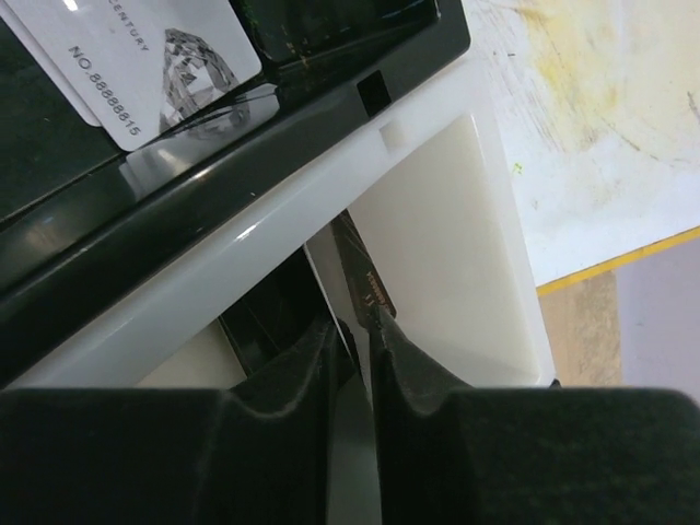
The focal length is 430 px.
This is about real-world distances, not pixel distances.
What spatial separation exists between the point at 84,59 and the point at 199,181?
7.9 cm

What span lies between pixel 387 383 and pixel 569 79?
16.1 cm

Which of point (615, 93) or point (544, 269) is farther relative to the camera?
point (544, 269)

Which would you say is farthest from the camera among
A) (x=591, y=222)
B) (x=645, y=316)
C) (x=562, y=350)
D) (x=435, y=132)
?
(x=645, y=316)

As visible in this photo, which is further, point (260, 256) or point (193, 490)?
point (260, 256)

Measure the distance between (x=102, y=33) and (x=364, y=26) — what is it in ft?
0.232

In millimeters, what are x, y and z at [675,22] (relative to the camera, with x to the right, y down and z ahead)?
(130, -101, 174)

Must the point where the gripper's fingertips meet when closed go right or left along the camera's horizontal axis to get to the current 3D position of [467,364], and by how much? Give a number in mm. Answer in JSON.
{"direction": "right", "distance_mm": 44}

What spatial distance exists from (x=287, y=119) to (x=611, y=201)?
0.192 m

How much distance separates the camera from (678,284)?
0.392 m

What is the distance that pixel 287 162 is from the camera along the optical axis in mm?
75

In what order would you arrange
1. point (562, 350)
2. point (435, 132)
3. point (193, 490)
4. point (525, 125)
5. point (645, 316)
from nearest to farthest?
1. point (193, 490)
2. point (435, 132)
3. point (525, 125)
4. point (562, 350)
5. point (645, 316)

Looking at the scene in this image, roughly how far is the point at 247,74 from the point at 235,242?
94 mm

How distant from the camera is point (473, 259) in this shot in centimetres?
13.3

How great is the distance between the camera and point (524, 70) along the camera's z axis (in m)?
0.173

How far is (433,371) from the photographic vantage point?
8.8 cm

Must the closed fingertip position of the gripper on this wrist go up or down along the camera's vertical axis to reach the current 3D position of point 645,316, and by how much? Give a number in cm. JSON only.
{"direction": "down", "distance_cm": 3.3}

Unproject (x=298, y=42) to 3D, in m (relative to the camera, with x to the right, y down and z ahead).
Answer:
(-0.019, -0.073, 0.138)

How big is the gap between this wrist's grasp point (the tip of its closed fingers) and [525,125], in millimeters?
112

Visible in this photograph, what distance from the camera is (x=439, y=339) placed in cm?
17.7

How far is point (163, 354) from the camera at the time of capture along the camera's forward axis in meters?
0.066

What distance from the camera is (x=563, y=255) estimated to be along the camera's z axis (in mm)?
218

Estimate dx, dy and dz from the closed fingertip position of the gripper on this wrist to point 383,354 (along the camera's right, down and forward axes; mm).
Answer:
(7, 4, -51)

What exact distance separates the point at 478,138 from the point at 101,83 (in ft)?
0.336

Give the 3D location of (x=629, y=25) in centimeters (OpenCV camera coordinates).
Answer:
(11.0, -9.8, 17.2)

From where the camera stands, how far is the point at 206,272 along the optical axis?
0.068 m

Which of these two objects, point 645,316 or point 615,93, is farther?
point 645,316
